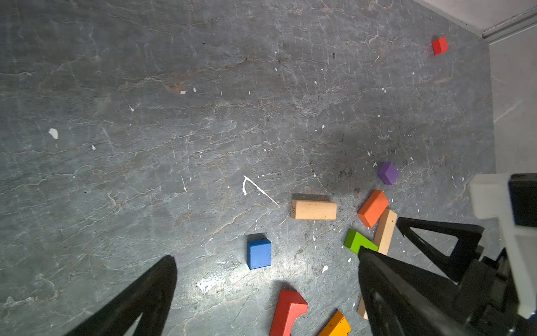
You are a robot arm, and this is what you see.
**Question:** If the picture loses rows of pixels from its top, does the purple cube @ column 388, row 173 outlast the blue cube @ column 260, row 247? Return JSON.
**Answer:** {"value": "no"}

**Question:** Suppose the purple cube @ column 388, row 173 is centered in the frame; which way should the camera turn to center the blue cube @ column 260, row 247 instead, right or left? Return JSON.
**Answer:** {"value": "left"}

**Question:** Starting your eye at the orange block @ column 375, row 205 in the image and moving it to the blue cube @ column 260, row 247, does your gaze move left or right? Return JSON.
**Answer:** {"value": "left"}

**Question:** Which half of the photo should I crop off to keep the orange block @ column 375, row 205, right or left? Return JSON.
**Answer:** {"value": "left"}

